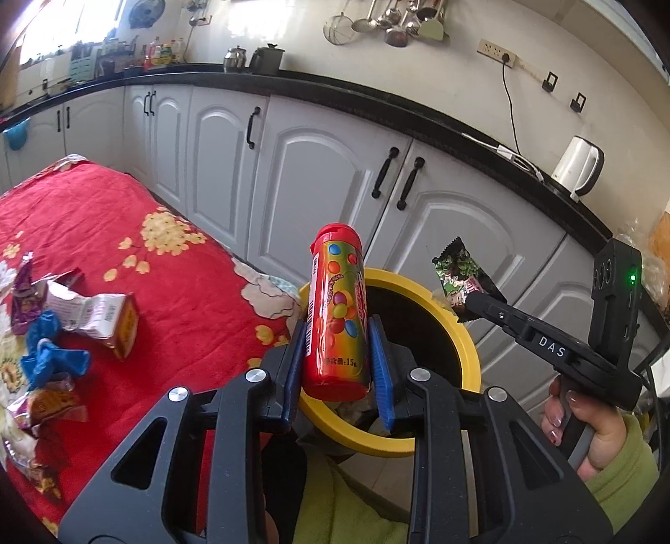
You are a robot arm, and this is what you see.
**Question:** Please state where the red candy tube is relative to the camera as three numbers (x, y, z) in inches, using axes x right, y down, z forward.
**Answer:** [0.0, 1.6, 3.5]

